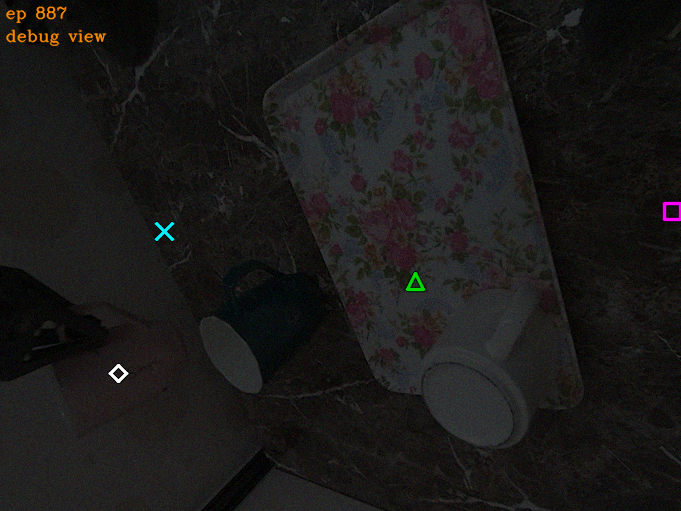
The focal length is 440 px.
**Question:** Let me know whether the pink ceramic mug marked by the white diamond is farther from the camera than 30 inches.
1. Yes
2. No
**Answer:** 2

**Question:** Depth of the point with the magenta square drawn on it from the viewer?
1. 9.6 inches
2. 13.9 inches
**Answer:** 1

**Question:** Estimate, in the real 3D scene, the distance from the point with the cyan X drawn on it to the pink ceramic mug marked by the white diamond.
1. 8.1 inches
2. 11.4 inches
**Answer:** 2

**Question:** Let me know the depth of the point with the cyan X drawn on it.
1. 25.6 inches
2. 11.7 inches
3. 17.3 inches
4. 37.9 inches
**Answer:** 1

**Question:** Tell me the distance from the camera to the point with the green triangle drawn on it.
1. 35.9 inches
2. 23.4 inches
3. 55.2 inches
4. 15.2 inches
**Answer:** 4

